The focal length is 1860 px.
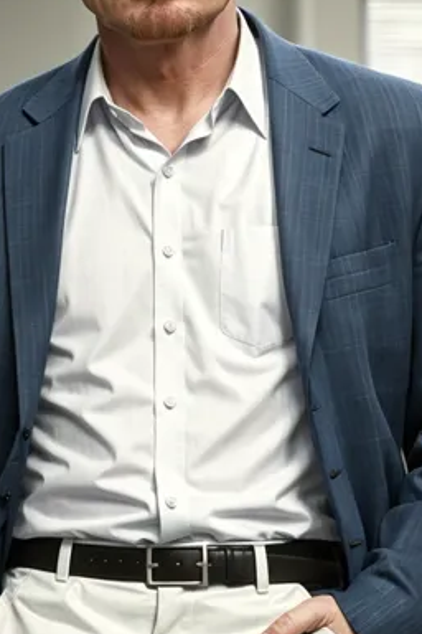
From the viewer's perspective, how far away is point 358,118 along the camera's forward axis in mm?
1683

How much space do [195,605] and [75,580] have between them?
11cm

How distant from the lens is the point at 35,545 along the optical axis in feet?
5.31

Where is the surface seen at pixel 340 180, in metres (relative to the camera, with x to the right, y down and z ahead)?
(0.11, -0.12, 1.64)

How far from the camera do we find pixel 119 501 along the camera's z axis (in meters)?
1.57

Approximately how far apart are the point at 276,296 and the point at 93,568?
11.0 inches

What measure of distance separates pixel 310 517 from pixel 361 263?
0.23 metres

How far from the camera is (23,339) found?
1613 mm

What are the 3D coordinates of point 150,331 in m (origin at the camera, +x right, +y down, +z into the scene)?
(-0.05, 0.01, 1.61)

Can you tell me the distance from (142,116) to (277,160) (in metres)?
0.14

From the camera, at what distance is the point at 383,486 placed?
1617 millimetres

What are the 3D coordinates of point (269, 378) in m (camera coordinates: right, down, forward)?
(0.05, 0.05, 1.59)

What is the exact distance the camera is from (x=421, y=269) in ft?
5.39

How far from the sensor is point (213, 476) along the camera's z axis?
1568 mm

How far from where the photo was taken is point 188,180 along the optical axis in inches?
65.0

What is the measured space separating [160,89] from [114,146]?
67mm

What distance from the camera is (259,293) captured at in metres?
1.61

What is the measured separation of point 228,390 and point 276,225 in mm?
155
